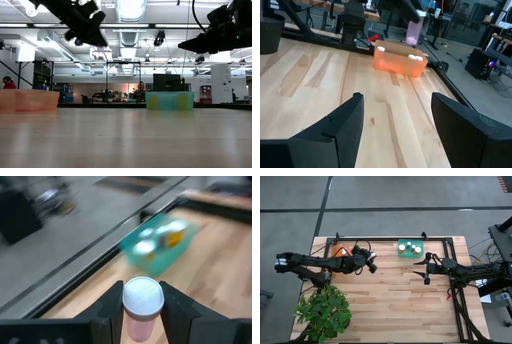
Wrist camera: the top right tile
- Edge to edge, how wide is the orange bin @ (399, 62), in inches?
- About 7.2in
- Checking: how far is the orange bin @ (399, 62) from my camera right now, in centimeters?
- About 57.5cm
